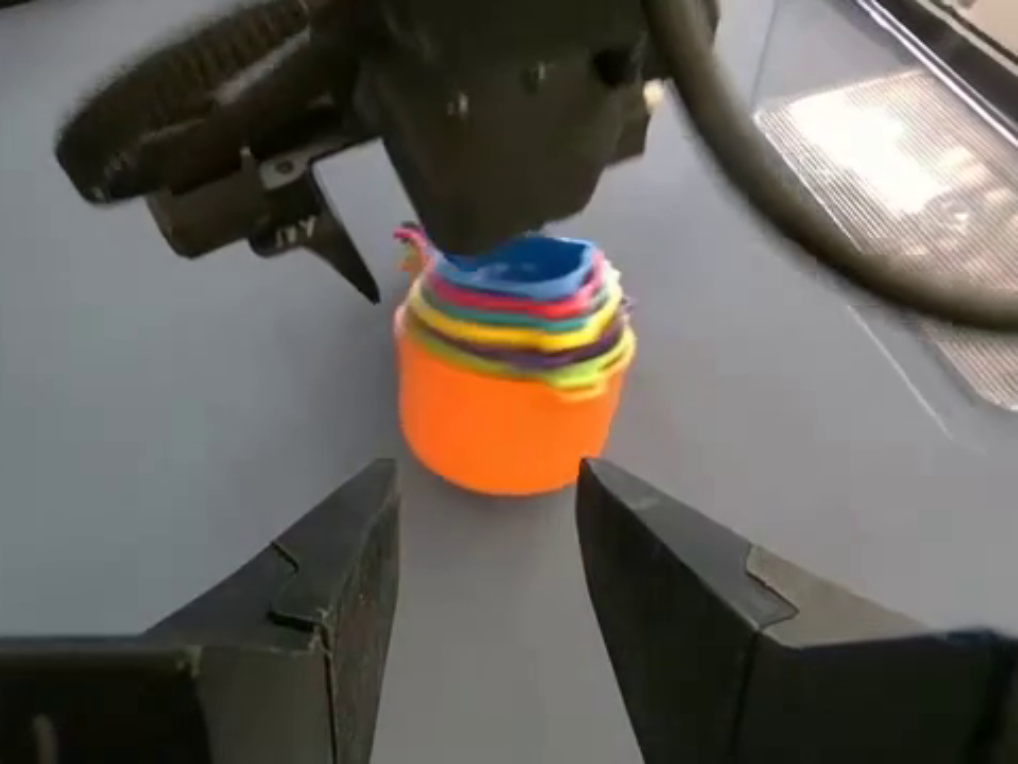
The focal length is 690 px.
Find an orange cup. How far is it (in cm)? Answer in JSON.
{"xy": [501, 433], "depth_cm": 22.1}
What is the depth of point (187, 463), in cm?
27.7
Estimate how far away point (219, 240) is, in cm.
19.3
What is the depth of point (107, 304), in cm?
33.1
